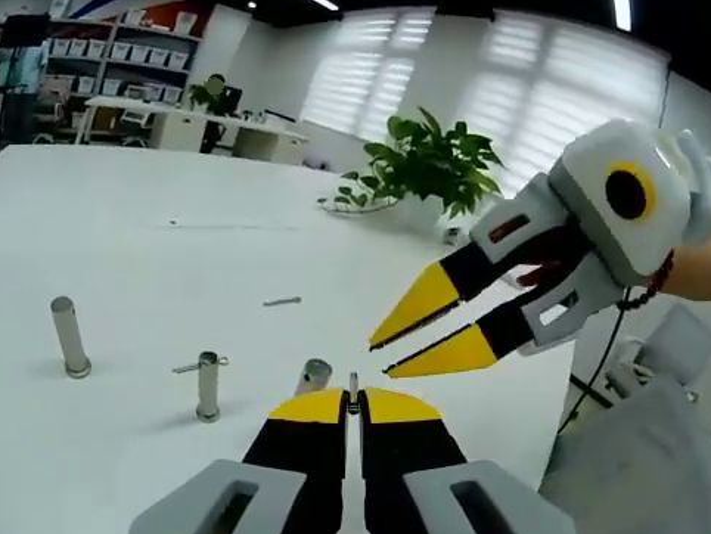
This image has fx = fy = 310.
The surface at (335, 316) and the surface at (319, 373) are 18cm apart.
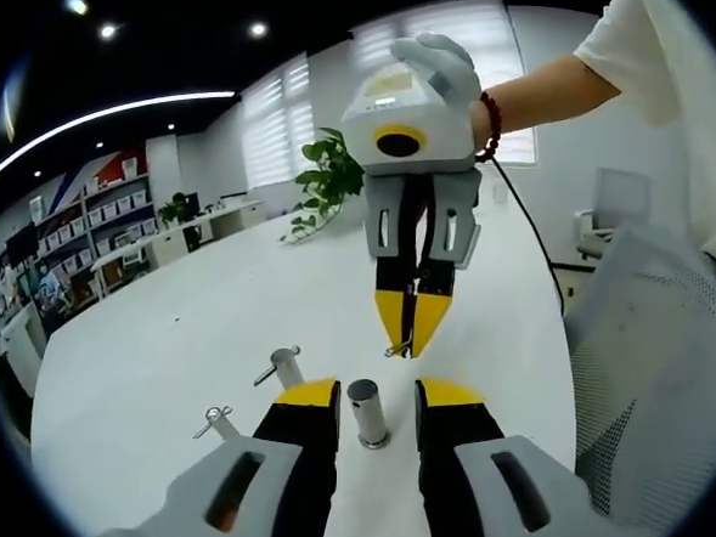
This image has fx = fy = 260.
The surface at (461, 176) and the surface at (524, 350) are 20cm apart.
